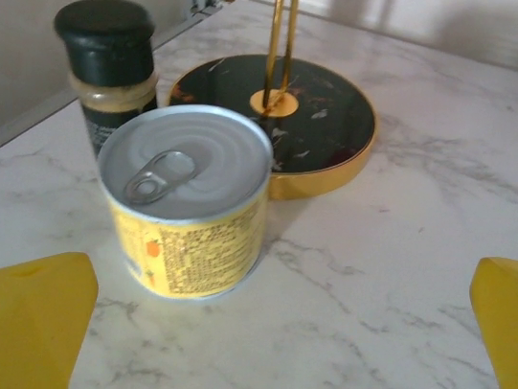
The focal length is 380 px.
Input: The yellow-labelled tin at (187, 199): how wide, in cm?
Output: 6.5 cm
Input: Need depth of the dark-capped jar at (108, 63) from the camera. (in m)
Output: 0.160 m
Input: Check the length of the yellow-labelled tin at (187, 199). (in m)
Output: 0.093 m
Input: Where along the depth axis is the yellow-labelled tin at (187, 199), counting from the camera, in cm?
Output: 15.0 cm
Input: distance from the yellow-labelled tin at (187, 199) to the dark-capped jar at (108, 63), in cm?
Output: 6.9 cm
